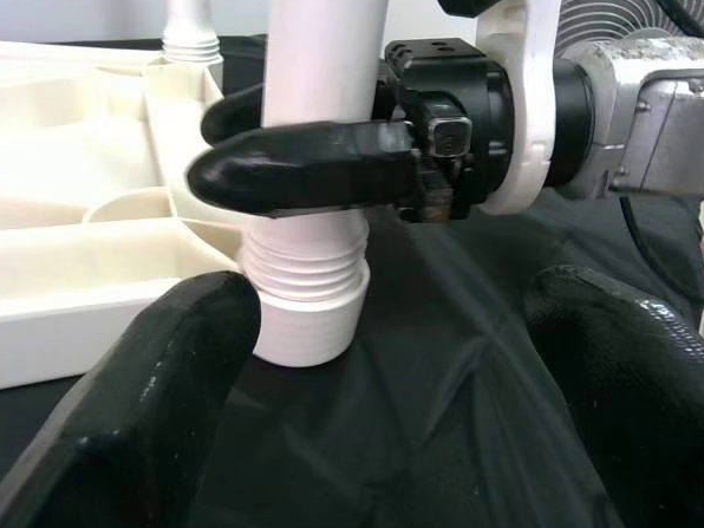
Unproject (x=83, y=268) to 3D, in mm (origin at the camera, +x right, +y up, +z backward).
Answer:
(-89, -2, -159)

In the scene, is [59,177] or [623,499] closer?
[623,499]

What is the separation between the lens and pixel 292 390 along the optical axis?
18.2cm

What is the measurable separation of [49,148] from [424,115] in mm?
233

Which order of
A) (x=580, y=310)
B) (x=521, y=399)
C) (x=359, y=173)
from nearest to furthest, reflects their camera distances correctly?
(x=580, y=310)
(x=359, y=173)
(x=521, y=399)

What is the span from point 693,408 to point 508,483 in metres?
0.115

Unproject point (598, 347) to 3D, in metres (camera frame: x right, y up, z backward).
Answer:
(0.039, -0.013, -0.076)

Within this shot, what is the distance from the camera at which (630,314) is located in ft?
0.236

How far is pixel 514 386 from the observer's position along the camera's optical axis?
0.640ft

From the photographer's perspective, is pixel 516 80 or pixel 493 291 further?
pixel 493 291

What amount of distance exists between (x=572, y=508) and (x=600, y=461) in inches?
3.92

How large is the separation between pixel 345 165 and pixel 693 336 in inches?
3.50

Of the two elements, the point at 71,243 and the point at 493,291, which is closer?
the point at 71,243

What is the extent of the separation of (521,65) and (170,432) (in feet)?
0.435

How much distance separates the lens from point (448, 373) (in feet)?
0.649

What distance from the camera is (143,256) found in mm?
164

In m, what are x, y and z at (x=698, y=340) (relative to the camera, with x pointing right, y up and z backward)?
(0.047, -0.010, -0.066)

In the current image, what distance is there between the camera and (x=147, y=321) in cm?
7.0

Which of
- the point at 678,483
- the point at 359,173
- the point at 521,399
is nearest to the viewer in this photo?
the point at 678,483

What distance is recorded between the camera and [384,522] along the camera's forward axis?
14.6cm

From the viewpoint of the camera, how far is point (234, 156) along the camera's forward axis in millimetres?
126

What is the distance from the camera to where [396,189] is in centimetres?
14.0

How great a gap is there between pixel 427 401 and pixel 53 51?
1.083 ft
